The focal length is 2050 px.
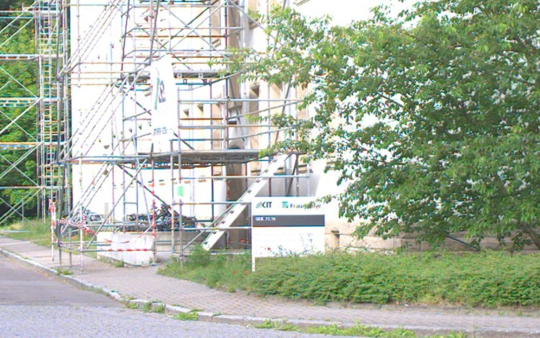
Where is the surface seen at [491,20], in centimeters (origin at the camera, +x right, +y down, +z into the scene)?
(327, -217, 3051)

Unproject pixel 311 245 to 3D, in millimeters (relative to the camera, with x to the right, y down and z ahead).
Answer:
(695, 1284, 34721)

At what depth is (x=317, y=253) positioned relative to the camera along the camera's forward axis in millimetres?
34767

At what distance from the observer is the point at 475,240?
35016 mm

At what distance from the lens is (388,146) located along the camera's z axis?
1233 inches

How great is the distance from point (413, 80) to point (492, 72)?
1178 millimetres

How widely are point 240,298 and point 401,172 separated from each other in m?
3.20

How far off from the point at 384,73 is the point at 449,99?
1304 millimetres

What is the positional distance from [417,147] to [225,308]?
653cm

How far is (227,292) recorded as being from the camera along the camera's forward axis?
1312 inches

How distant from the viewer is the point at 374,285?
2798 cm

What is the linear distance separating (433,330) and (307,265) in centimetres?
584

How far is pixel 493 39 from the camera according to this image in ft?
96.2

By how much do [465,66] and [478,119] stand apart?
101cm

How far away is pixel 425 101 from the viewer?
29656mm

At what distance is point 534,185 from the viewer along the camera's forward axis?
28536 mm

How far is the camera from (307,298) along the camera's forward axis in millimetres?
29826

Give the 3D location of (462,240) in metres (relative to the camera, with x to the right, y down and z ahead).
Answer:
(3.26, 1.21, 34.99)

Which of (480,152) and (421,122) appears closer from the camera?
(480,152)
